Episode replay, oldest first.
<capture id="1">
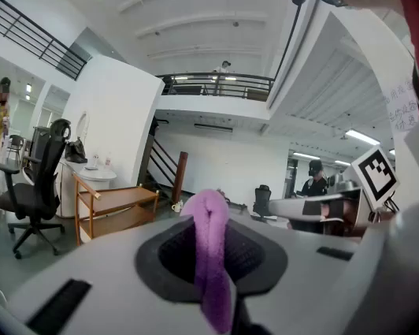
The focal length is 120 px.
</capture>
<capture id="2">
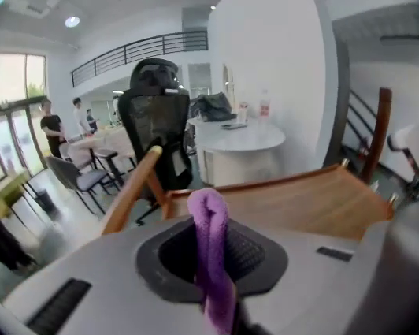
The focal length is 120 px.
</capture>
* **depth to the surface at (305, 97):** 0.4 m
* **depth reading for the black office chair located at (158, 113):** 0.5 m
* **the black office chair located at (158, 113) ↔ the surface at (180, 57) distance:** 4.1 m
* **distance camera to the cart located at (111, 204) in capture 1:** 0.6 m
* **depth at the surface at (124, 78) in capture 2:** 2.9 m
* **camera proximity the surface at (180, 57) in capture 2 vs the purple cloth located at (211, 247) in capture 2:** the purple cloth located at (211, 247) in capture 2
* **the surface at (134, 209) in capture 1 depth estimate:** 1.1 m
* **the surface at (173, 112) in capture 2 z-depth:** 0.6 m
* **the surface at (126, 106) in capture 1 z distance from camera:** 1.3 m
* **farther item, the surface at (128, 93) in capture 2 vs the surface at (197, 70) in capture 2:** the surface at (197, 70) in capture 2
